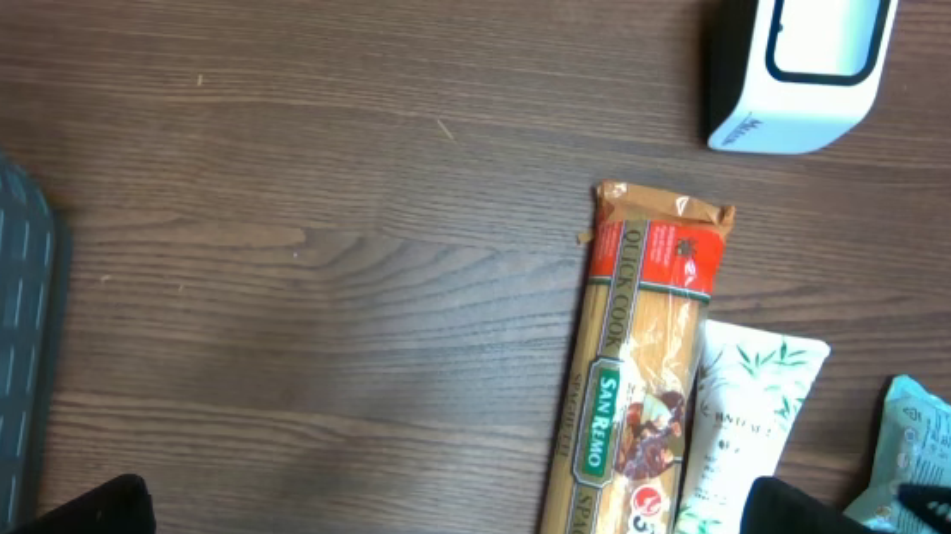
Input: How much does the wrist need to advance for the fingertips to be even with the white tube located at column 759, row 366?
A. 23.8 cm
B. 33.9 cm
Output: A
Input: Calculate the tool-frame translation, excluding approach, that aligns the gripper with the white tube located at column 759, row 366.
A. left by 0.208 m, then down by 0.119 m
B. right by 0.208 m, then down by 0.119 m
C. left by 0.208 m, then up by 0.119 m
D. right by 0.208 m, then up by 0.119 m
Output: B
